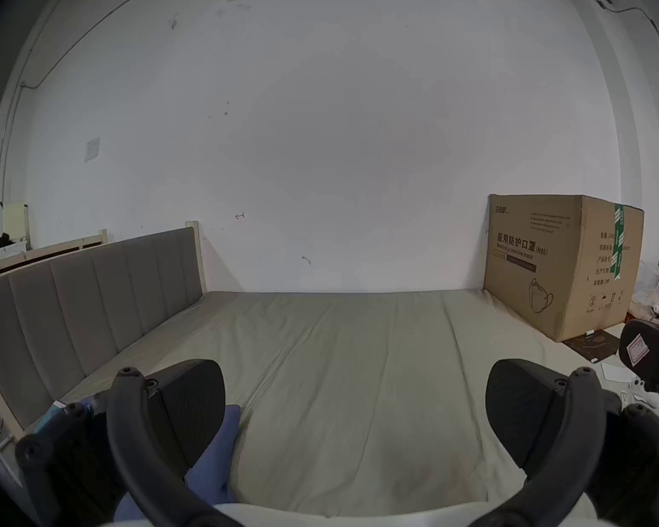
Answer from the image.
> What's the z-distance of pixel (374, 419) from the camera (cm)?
It's 42.8 centimetres away.
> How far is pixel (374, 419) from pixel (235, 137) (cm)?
Somewhere around 125.5 centimetres.
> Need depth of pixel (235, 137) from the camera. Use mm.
About 1042 millimetres from the camera.
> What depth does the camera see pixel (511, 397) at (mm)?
60 millimetres, roughly.
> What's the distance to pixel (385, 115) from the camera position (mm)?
Pixel (385, 115) sits about 961 millimetres away.
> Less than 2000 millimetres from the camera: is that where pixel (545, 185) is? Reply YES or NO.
YES.
